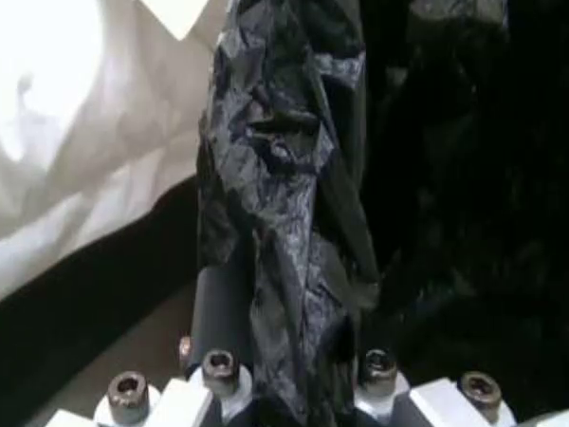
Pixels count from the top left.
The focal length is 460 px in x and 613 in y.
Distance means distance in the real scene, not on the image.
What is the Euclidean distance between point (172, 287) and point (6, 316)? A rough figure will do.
23 centimeters
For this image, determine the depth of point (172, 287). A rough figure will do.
57 centimeters
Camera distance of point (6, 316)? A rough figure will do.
35 centimeters
